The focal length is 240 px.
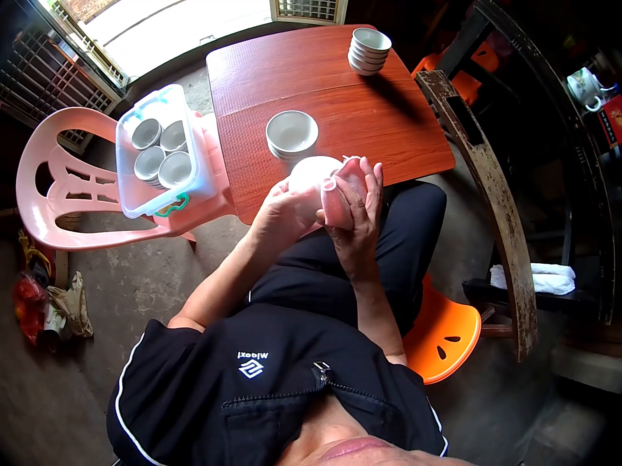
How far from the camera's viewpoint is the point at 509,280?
1.863 ft

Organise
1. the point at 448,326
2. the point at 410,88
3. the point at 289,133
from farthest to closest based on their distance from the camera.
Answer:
the point at 448,326
the point at 410,88
the point at 289,133

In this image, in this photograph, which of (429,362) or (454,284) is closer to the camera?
(429,362)

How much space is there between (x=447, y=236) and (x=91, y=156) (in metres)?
2.172

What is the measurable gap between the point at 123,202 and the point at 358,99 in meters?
0.650

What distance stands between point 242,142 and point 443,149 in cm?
52.9

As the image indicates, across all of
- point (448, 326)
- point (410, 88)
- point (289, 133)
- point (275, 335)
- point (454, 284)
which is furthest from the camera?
point (454, 284)

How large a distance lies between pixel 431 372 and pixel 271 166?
715mm

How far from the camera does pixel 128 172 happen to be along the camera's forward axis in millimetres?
478

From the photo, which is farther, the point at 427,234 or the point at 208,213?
the point at 208,213

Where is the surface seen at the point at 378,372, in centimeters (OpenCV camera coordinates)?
(8.8, 17.5, 25.7)

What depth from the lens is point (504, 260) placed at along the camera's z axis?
57.7cm

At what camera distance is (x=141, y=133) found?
51.5cm

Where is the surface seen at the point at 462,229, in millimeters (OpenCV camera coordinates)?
(802, -19, 1079)

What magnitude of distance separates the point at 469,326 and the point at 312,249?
1.775ft

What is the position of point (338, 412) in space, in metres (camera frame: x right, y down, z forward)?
(0.031, 0.178, 0.188)

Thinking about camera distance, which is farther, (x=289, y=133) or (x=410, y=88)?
(x=410, y=88)

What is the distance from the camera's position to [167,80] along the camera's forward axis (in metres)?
1.070

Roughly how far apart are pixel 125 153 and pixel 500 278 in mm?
1411

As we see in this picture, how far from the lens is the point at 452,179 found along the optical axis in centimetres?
107.9

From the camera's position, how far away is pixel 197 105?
44.40 inches

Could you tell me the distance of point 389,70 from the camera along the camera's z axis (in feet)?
1.827

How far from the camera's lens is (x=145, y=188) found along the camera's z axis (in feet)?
1.721
